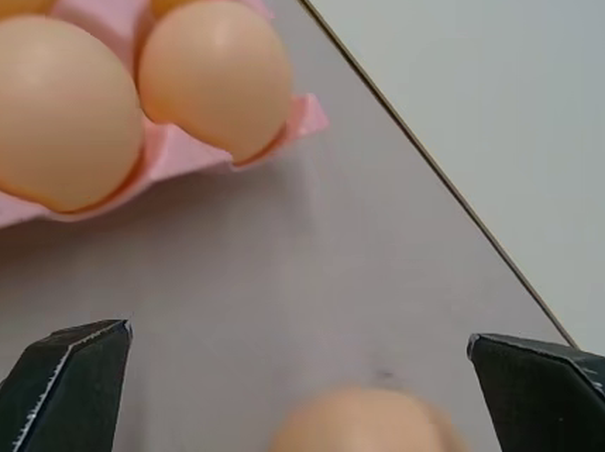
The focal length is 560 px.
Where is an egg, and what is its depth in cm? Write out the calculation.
Position in the image: (216, 72)
Edge pixels: (150, 37), (288, 108)
Size in the image = √((288 - 150)² + (108 - 37)²) = 155 px
Physical size ≈ 3.8 cm
Depth = focal length × physical size / size in the image = 560 × 3.8 / 155 = 13.7 cm
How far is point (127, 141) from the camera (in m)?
0.12
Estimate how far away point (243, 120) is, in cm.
13.7
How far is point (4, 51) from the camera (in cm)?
11.1
